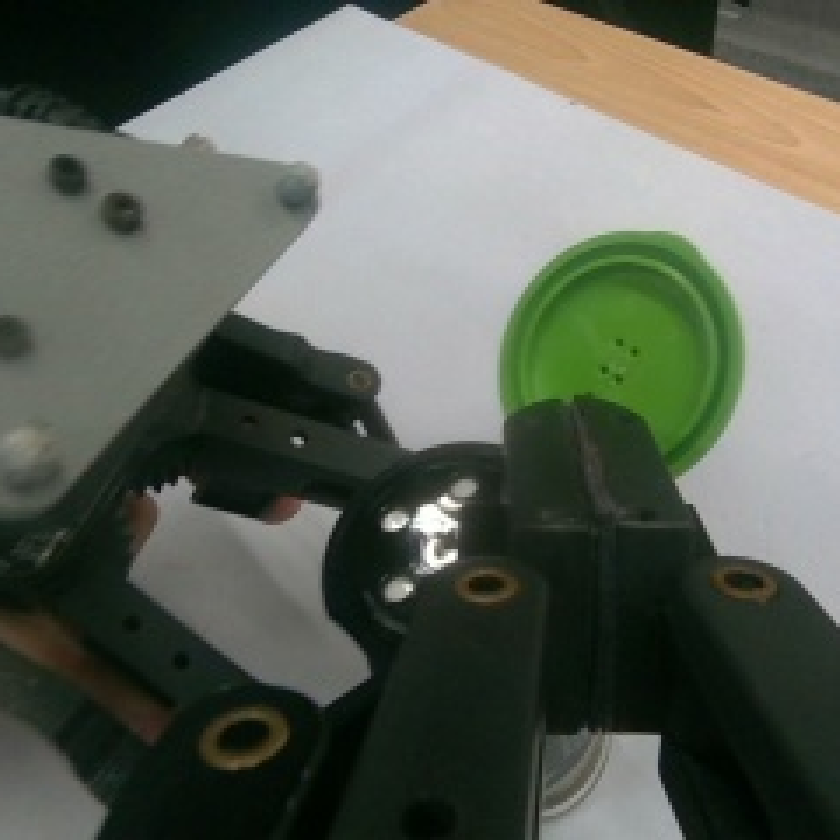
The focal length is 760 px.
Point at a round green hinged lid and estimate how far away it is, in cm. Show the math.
Position in the image: (628, 351)
Edge pixels: (519, 301), (744, 377)
Span in pixels = √((744 − 519)² + (377 − 301)²) = 237 px
Actual span ≈ 3.9 cm
Depth = focal length × actual span ÷ span in pixels = 760 × 3.9 ÷ 237 = 12.5 cm
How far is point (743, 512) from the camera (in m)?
0.224
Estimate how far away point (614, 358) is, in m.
0.122
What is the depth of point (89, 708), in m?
0.096
